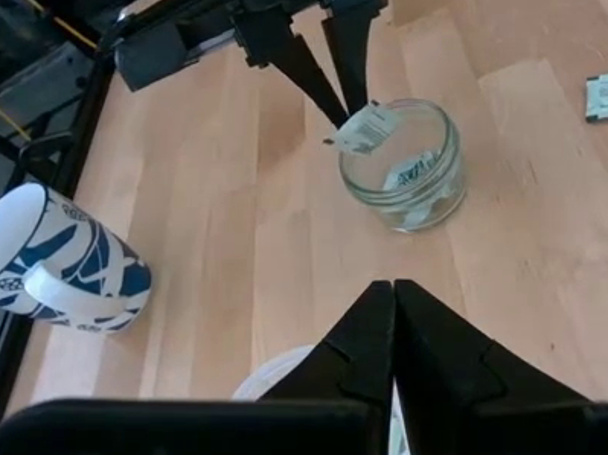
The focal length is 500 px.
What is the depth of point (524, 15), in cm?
36.7
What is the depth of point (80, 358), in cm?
39.0
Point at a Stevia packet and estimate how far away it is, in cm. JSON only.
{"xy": [368, 127], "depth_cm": 26.9}
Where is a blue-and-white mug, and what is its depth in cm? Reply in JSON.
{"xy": [54, 259], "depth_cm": 31.4}
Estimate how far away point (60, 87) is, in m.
3.138
